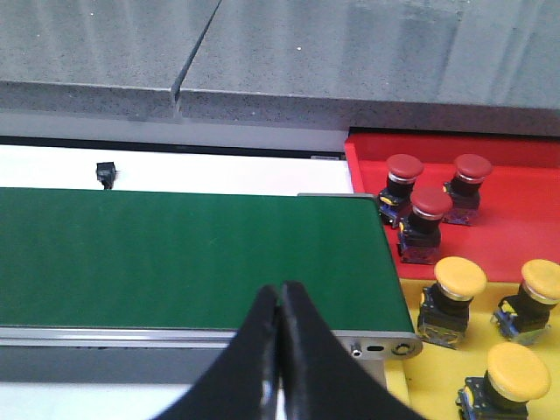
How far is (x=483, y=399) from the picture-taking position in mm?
291

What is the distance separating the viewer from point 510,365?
0.900ft

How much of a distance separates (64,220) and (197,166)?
21.9 cm

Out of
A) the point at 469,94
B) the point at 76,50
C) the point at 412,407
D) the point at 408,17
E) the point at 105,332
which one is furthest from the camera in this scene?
the point at 408,17

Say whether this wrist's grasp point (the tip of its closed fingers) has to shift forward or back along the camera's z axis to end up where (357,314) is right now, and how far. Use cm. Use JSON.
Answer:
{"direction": "forward", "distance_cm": 19.4}

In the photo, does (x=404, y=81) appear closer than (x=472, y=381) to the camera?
No

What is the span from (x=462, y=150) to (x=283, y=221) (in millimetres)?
320

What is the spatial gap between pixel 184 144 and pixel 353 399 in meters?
0.563

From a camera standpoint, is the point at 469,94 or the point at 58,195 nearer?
the point at 58,195

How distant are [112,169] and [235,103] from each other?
0.562ft

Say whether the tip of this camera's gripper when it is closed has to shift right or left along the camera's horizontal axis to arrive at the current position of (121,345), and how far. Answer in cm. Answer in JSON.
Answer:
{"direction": "left", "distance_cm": 11.1}

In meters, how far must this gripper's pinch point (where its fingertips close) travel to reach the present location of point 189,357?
0.223

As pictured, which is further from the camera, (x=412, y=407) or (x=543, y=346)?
(x=543, y=346)

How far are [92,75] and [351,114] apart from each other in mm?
327

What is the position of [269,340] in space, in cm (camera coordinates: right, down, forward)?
(-0.1, 2.7, 8.4)

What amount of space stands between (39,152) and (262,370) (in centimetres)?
59.9

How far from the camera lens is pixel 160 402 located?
32.7 cm

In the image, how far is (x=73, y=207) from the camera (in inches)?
15.22

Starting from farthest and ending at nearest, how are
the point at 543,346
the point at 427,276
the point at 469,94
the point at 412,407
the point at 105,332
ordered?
the point at 469,94 > the point at 427,276 > the point at 543,346 > the point at 412,407 > the point at 105,332

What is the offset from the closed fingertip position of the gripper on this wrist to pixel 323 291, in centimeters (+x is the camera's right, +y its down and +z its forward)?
(3.2, 3.8, 20.9)

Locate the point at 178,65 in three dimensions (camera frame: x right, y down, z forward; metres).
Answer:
(-0.133, -0.181, 0.582)

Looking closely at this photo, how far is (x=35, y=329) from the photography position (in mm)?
293

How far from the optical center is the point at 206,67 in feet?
1.903

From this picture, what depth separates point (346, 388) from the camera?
0.222ft

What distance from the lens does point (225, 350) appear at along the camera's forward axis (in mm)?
81

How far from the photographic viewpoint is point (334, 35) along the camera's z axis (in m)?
0.710

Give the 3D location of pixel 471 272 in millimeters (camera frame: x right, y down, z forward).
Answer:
(149, 56, 334)
